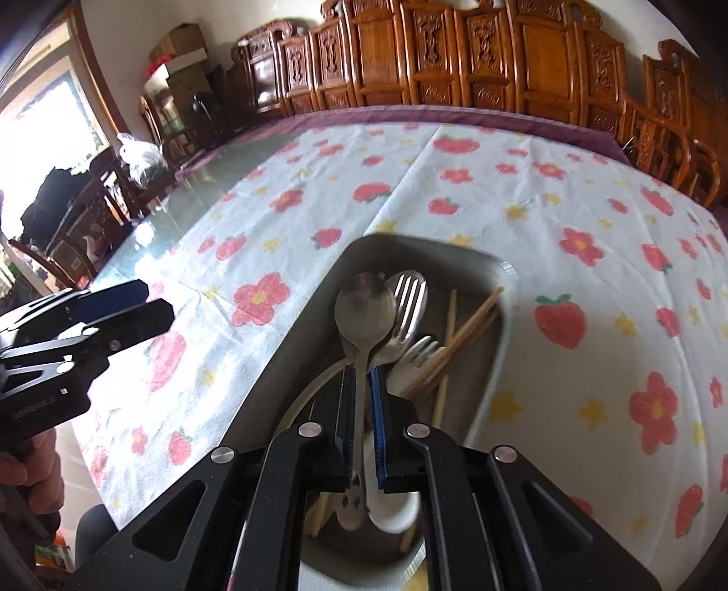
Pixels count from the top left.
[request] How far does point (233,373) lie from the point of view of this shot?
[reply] 22.2 centimeters
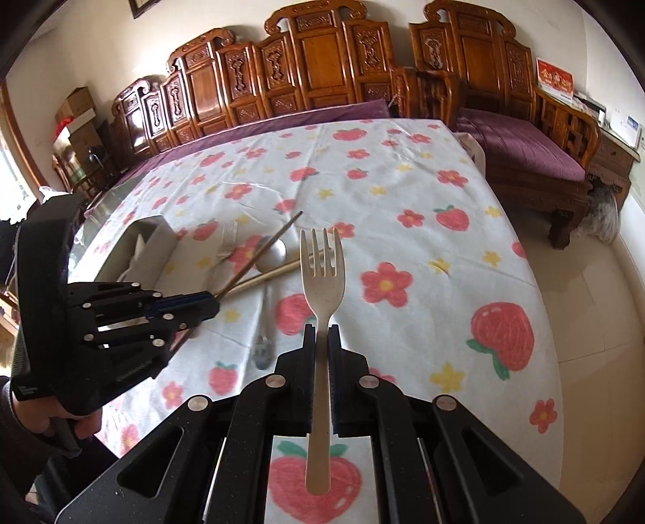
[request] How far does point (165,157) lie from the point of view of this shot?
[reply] 117.5 centimeters
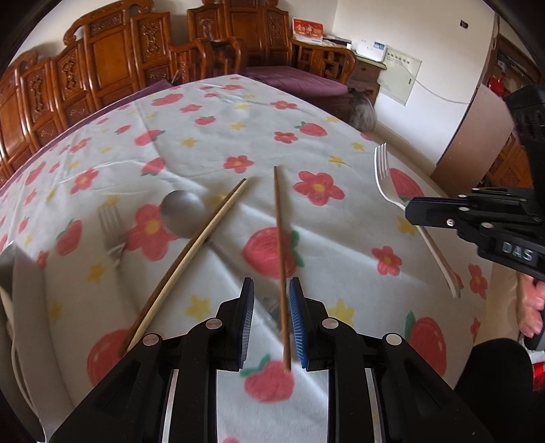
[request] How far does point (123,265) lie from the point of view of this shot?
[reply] 15.2 centimeters
